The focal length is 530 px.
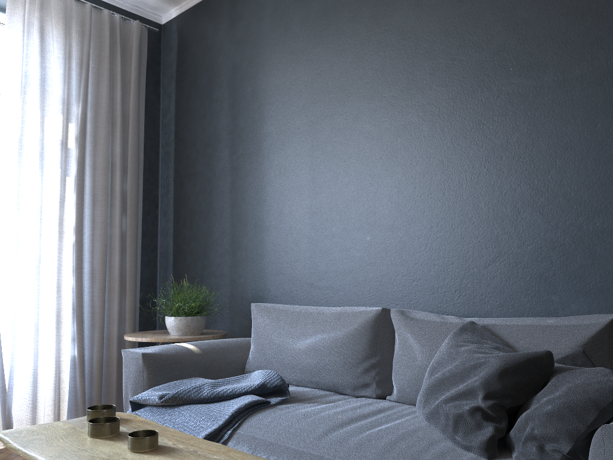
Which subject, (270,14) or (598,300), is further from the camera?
(270,14)

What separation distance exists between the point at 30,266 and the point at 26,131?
0.81 m

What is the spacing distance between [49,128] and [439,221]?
2439mm

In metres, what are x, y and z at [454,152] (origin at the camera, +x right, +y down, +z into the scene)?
(0.67, -0.39, 2.41)

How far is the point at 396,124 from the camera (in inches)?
104

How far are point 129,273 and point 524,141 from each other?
2624mm

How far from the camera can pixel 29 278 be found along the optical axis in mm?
3196

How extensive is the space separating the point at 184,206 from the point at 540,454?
118 inches

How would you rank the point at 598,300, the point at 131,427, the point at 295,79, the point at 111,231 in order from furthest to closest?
the point at 111,231, the point at 295,79, the point at 598,300, the point at 131,427

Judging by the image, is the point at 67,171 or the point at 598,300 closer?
the point at 598,300

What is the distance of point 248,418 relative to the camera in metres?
1.98

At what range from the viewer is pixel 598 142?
200 centimetres

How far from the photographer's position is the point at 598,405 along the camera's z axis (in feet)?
4.19

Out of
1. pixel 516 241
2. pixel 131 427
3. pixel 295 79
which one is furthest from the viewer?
pixel 295 79

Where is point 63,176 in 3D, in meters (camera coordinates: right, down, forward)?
(-1.53, -0.39, 3.35)

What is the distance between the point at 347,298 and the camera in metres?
2.78

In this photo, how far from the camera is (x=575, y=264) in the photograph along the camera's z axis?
80.1 inches

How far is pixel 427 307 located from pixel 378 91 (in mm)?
1122

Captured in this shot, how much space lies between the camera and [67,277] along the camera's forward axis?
3312 millimetres

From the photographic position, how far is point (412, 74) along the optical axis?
102 inches

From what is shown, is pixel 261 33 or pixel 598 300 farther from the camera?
pixel 261 33

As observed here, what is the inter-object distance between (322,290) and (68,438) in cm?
180

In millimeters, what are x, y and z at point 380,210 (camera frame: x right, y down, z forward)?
(372, -140, 2668)
